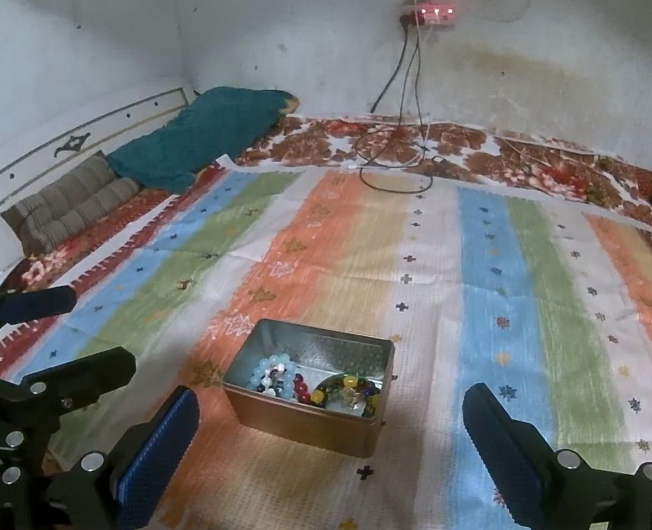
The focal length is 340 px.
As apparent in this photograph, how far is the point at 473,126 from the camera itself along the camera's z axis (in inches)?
37.83

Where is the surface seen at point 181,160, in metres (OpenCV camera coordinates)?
(-0.404, -0.302, 0.869)

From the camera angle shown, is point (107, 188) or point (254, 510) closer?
point (254, 510)

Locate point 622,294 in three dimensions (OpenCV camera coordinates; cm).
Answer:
(51.4, 3.4, 42.2)

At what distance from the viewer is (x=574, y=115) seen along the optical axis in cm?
80.9

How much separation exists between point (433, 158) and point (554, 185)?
35.3 centimetres

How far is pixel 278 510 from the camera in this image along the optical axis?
224 mm

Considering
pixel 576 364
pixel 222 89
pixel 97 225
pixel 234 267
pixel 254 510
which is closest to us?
pixel 254 510

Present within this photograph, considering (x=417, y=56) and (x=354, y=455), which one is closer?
(x=354, y=455)

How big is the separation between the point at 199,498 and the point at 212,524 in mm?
28

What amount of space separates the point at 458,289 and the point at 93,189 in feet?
3.04

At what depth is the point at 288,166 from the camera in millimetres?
899

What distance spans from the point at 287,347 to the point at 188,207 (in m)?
0.52

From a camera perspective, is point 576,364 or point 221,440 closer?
point 221,440

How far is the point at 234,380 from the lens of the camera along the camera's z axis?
0.30 m

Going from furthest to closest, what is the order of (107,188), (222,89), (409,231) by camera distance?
(222,89), (107,188), (409,231)

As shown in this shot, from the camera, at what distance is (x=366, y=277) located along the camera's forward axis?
494 mm

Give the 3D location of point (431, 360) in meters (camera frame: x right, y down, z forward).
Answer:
(0.118, 0.105, 0.358)

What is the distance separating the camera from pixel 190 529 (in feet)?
0.67

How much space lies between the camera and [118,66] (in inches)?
35.34

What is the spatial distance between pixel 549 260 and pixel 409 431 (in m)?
0.42

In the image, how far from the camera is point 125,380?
0.12 metres

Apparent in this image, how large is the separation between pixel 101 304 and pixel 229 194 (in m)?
0.41
